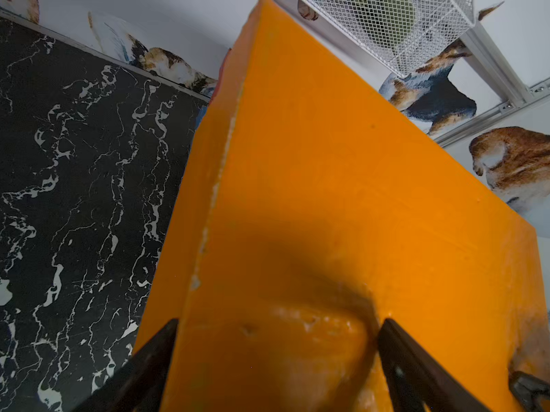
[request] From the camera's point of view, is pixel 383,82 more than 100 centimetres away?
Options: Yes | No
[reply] No
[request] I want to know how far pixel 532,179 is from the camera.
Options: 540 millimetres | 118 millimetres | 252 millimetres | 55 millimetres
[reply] 540 millimetres
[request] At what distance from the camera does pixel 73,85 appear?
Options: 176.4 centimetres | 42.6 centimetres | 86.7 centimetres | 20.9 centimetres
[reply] 42.6 centimetres
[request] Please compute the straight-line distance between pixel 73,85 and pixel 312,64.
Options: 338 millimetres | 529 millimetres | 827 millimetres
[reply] 529 millimetres
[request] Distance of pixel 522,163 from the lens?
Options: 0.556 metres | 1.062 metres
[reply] 0.556 metres
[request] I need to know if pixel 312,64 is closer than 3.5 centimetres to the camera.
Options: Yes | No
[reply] No
